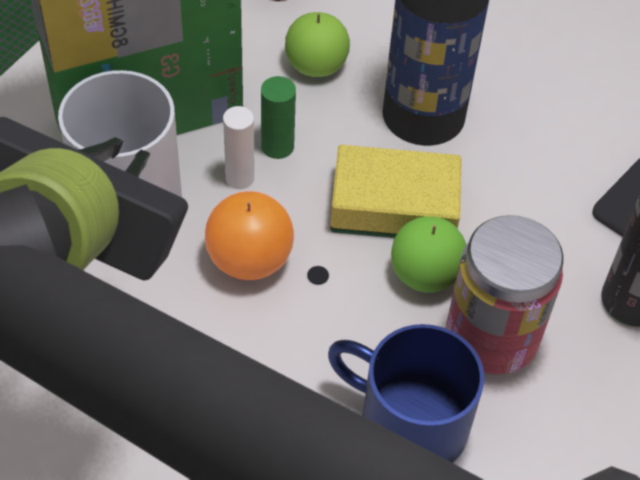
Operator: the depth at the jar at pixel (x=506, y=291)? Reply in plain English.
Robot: The depth is 87.3 centimetres.
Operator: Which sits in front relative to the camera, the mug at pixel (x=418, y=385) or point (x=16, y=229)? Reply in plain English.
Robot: Point (x=16, y=229).
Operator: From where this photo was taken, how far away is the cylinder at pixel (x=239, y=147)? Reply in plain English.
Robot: 101.9 centimetres.
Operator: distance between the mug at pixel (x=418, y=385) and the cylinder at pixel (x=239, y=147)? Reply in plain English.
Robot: About 24.6 centimetres.
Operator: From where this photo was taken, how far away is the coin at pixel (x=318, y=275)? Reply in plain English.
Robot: About 101.2 centimetres.
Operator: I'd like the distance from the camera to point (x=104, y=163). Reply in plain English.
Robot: Around 75.2 centimetres.
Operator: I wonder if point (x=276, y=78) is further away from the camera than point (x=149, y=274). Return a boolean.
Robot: True
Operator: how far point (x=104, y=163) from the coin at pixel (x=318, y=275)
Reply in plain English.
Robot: 30.0 centimetres
